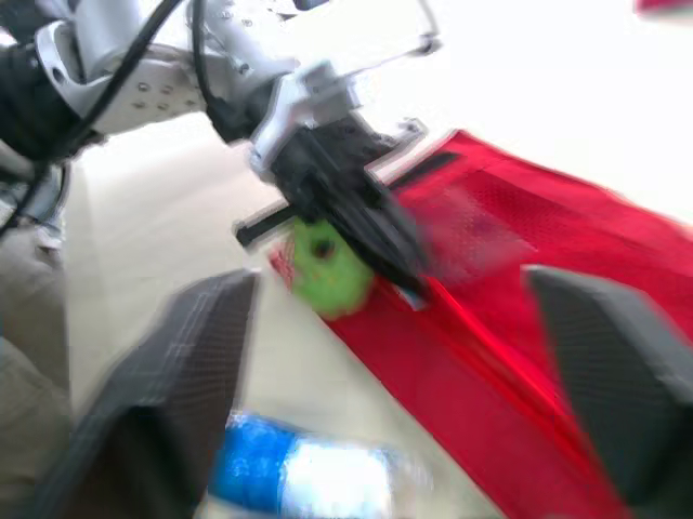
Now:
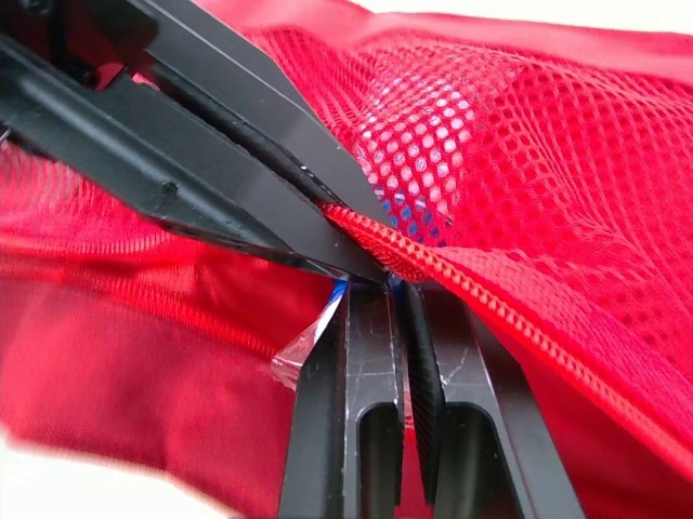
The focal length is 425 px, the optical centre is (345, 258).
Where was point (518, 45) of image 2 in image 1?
[619, 237]
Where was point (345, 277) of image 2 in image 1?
moved
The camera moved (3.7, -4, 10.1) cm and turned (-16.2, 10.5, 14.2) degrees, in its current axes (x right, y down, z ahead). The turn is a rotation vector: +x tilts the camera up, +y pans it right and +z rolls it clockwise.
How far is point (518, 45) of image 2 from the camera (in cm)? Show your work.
Match in image 1: (619, 237)
Lens distortion: small
Without the rotation = (619, 237) rotated by (16.2, -10.5, -14.2) degrees = (508, 63)
Disparity in y = 63 − 45 = 18 px
Pixels from centre = 63 − 258 = -195 px
Depth = (focal length × move down − pixels from centre × move ahead) / disparity = (425 × (-4) − (-195) × 10.1) / 18 = (-1700 − (-1969.5)) / 18 = 269.5 / 18 = 15.0 cm
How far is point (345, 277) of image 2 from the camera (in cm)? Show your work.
Match in image 1: it moved, so can't triangulate
Depth ≈ 7.7 cm
